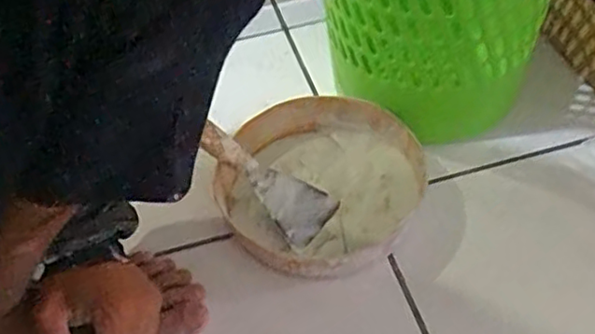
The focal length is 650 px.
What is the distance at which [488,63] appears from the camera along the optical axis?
599 millimetres

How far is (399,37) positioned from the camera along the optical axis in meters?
0.583

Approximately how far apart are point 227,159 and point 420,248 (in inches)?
7.92

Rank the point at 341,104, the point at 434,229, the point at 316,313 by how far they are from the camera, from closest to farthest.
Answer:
the point at 316,313 < the point at 434,229 < the point at 341,104

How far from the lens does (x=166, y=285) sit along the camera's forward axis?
0.568 m

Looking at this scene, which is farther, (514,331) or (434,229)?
(434,229)

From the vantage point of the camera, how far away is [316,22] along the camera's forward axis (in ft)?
2.504

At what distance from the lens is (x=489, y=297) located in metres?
0.580

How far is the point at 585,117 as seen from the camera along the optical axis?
685 mm

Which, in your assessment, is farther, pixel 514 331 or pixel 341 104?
pixel 341 104

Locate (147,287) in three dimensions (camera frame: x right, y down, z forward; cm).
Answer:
(-12.5, 10.1, 54.3)

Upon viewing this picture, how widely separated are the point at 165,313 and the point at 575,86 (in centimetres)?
48.5

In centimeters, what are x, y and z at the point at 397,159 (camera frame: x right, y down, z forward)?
(9.9, -0.8, 64.6)

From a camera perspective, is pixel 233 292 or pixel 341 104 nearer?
pixel 233 292

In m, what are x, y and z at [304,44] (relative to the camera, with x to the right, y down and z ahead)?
(0.008, -0.146, 0.773)

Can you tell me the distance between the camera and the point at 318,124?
27.19 inches

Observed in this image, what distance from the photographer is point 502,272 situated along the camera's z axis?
0.594 metres

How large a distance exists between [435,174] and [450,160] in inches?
1.13

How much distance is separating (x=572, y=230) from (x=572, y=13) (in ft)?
0.794

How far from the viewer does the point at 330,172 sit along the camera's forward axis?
67.0 centimetres

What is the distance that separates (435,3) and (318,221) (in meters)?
0.226

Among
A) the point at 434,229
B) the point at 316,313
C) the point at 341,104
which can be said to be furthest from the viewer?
the point at 341,104

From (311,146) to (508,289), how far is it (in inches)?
9.36
